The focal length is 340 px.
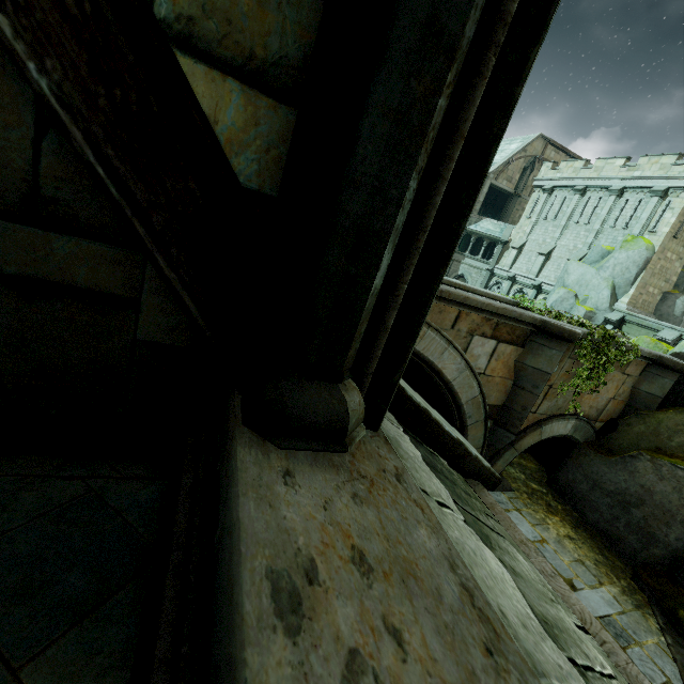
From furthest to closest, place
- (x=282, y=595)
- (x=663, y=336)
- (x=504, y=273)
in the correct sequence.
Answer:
(x=504, y=273) > (x=663, y=336) > (x=282, y=595)

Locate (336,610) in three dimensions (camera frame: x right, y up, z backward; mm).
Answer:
(-12, -530, -675)

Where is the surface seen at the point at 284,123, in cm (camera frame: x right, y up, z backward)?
(-16, 62, -96)

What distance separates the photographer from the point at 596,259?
1044 inches

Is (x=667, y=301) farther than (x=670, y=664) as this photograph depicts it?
Yes

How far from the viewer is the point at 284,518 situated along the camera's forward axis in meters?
0.82

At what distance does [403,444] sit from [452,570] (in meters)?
1.01

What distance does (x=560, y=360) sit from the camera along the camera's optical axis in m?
9.16

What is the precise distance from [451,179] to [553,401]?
10.6 metres

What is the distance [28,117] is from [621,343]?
39.4 ft

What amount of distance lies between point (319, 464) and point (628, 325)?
3080 centimetres

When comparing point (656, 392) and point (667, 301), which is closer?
point (656, 392)

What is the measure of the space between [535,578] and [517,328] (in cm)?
721

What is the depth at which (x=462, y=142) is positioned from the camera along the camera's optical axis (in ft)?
3.23

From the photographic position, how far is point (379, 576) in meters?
0.80

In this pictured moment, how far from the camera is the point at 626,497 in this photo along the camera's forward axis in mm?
9266

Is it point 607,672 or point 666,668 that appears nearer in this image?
point 607,672

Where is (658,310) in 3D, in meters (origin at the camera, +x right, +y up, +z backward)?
(23.99, 2.39, -25.89)

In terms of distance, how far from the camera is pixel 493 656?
760mm

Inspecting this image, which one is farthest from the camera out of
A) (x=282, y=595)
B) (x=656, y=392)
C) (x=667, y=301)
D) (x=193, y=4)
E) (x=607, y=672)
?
(x=667, y=301)

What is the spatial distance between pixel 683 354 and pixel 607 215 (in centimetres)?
2194

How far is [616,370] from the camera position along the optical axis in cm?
1005

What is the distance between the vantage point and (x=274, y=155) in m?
0.99
